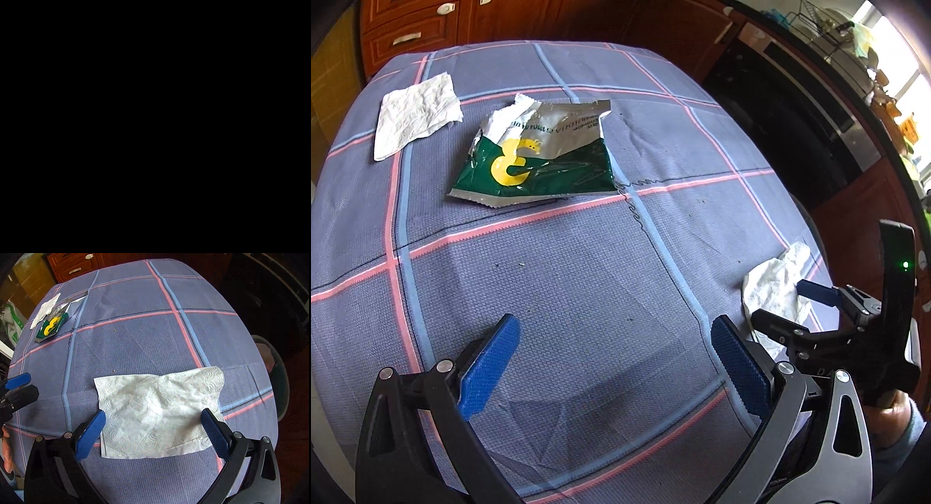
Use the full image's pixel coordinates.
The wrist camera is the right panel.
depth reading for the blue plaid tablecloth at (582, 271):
13.8 cm
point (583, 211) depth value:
15.5 cm
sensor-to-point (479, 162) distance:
13.3 cm
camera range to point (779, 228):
24.3 cm
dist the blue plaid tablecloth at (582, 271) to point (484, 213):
7.0 cm
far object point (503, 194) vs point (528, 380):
Point (503, 194)
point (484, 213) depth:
13.0 cm
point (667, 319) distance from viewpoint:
14.4 cm
